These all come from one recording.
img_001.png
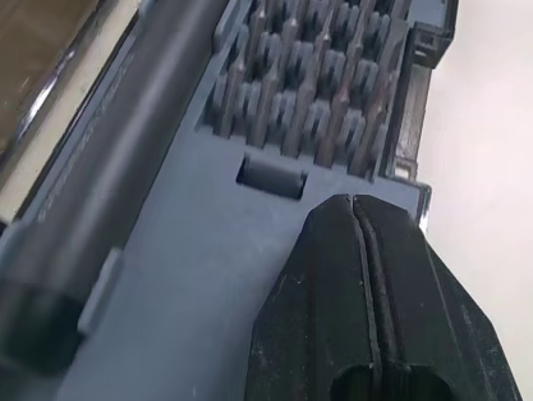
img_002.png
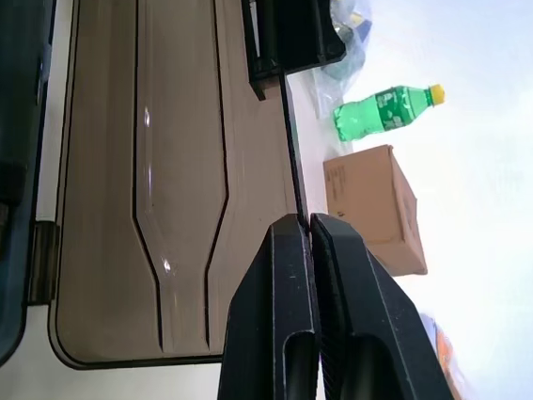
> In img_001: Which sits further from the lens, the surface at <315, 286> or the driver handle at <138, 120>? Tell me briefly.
Looks like the driver handle at <138, 120>.
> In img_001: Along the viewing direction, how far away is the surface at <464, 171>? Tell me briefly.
Estimated at 13.2 centimetres.
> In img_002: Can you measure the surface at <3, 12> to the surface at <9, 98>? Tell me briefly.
3.8 centimetres
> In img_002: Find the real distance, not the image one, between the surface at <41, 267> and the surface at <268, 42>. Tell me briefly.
Approximately 11.6 centimetres.
